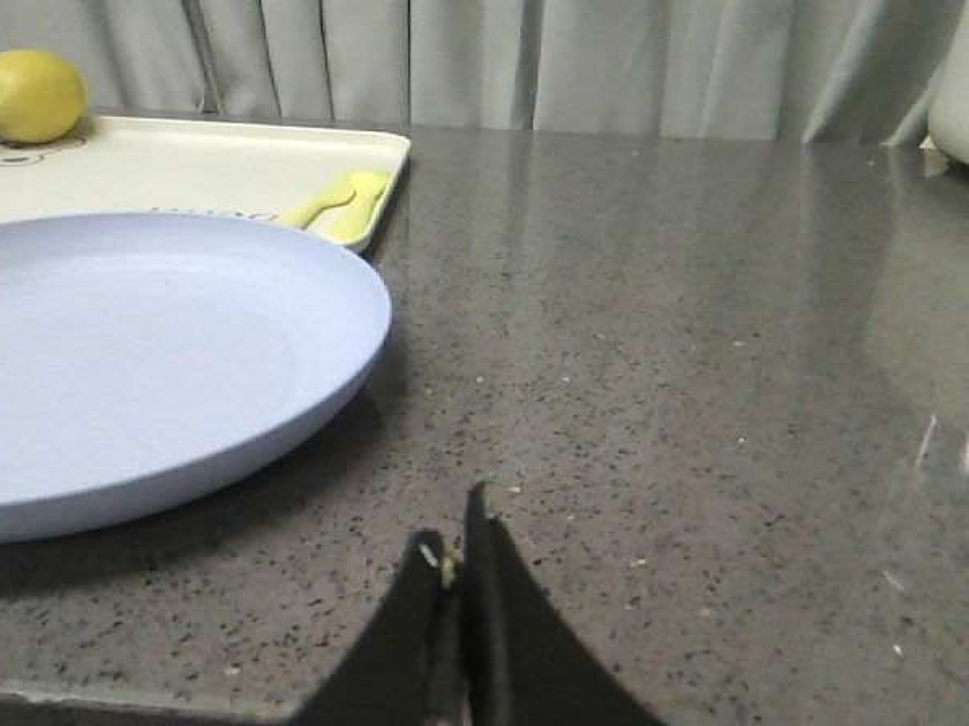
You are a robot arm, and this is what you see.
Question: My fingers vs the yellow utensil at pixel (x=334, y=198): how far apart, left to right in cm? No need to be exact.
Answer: 8 left

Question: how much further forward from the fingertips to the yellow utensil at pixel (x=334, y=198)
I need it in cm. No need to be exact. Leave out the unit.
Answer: 41

